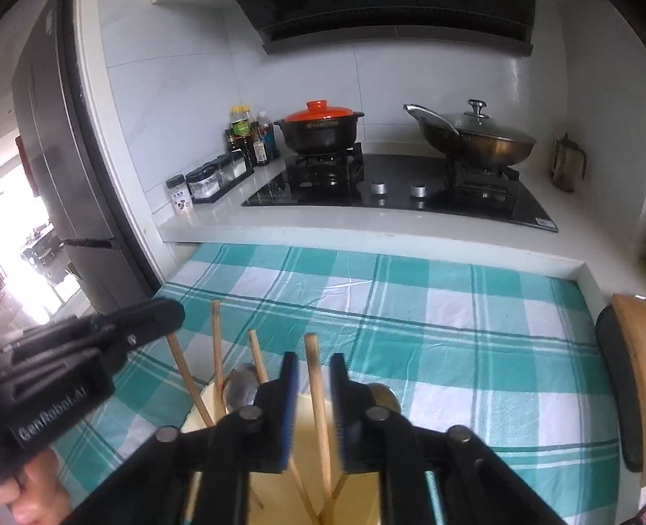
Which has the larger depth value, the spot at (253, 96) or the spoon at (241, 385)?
The spot at (253, 96).

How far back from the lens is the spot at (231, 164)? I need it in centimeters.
80.9cm.

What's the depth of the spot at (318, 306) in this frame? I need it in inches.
16.8in.

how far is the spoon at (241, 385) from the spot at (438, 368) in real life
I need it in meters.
0.247m.

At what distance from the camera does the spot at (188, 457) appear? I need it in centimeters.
5.6cm.

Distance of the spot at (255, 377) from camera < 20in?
Yes.

